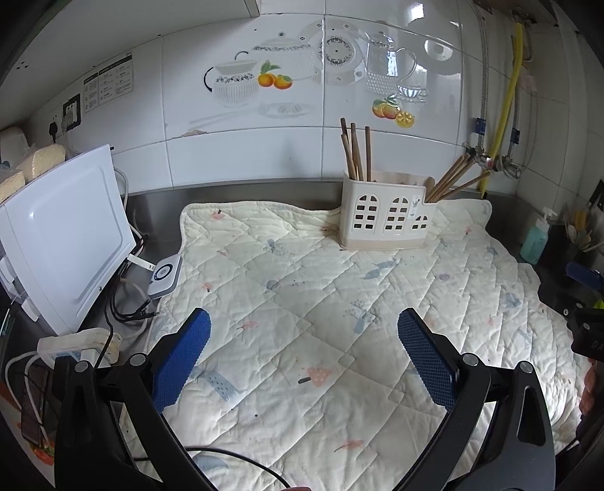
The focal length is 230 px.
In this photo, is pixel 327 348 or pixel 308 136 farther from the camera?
pixel 308 136

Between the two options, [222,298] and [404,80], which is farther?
[404,80]

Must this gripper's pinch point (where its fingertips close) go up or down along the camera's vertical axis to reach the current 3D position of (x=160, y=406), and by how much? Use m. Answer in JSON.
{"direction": "down", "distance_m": 0.021}

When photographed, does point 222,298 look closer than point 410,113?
Yes

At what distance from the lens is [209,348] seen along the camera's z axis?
25.5cm

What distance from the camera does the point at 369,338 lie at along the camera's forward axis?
27.5 cm

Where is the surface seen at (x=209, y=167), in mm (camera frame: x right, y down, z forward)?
(-197, -160, 437)

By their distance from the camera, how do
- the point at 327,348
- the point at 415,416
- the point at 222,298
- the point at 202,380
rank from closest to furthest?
the point at 415,416
the point at 202,380
the point at 327,348
the point at 222,298

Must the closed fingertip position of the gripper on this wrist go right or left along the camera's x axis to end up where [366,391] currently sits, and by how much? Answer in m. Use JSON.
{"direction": "right", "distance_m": 0.069}

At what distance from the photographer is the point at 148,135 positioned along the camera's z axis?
37.6 cm

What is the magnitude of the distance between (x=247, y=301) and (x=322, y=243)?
199 millimetres

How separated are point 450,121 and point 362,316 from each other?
475 millimetres

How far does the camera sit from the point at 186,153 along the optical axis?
415 millimetres

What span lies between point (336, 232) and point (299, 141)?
204 mm

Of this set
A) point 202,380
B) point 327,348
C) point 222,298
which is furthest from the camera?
point 222,298

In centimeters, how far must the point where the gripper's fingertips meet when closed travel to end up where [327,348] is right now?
16.6

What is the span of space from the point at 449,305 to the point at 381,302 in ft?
0.390

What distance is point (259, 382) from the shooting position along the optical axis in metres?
0.223

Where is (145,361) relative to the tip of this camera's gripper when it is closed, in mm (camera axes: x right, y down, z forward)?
(-58, 8, -68)

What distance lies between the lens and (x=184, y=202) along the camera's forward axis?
1.494 ft

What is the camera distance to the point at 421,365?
82 mm

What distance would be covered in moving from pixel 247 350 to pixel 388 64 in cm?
55.3

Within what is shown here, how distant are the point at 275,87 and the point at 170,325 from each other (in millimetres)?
441

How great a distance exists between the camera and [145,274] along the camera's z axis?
0.370 m

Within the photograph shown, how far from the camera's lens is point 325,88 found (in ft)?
1.215

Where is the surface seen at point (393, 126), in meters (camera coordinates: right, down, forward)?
(0.187, -0.246, 0.417)

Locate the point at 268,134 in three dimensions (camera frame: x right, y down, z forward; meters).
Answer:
(-0.070, -0.214, 0.414)
